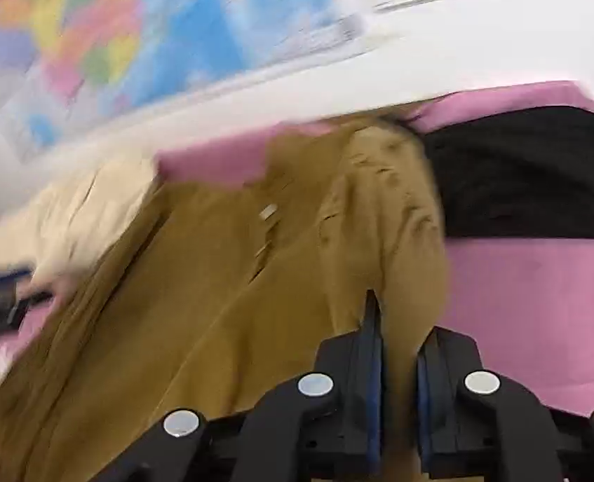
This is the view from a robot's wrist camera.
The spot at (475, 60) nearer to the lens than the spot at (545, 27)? no
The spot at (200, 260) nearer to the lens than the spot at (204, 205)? yes
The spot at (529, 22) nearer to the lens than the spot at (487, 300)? no
